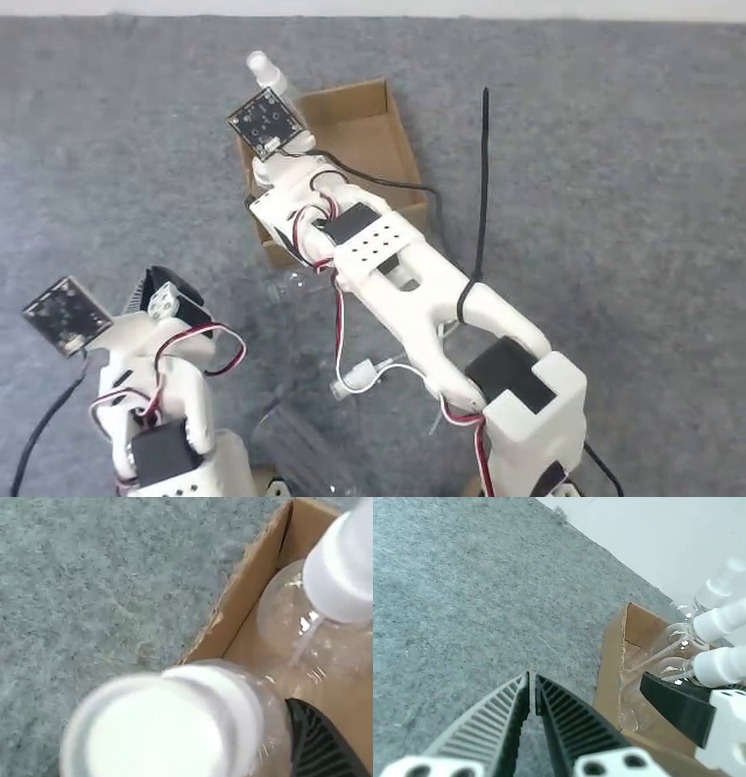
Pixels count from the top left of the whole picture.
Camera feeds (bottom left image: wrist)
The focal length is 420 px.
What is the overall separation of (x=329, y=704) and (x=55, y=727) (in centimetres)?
15.1

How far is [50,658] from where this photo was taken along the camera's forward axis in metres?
0.250

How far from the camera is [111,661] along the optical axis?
25.3 centimetres

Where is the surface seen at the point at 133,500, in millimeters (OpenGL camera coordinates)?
(-36, 95, -298)

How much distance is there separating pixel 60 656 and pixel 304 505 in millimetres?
163

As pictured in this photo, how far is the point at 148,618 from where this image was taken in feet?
0.873

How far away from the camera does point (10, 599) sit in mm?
268

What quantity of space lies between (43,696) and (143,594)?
8.5 cm

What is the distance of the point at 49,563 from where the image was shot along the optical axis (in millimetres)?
281

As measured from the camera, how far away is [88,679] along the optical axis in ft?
0.815

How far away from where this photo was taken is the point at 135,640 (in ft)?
0.852

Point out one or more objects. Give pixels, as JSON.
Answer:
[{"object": "cardboard box", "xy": [244, 585]}]

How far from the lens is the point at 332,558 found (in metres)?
0.139

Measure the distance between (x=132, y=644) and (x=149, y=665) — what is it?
1.7 cm

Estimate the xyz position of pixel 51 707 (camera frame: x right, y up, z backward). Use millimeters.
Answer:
(-73, -38, -237)
